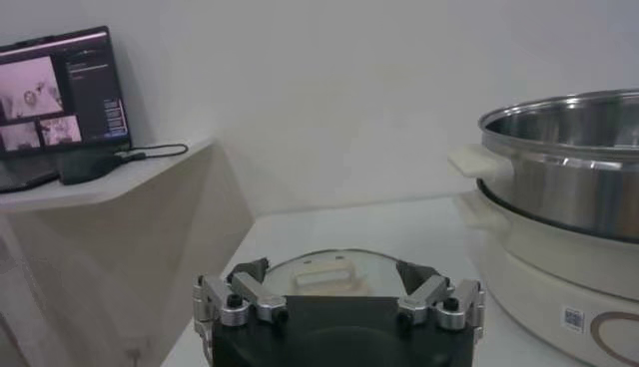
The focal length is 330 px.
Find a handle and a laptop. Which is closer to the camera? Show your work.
Handle: at (477, 164), depth ≈ 32.9 cm
Laptop: at (63, 116), depth ≈ 71.3 cm
Compare the depths: 32.9 < 71.3
Answer: handle
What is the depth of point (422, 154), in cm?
68.9
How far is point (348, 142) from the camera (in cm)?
70.1
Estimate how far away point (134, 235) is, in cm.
85.2
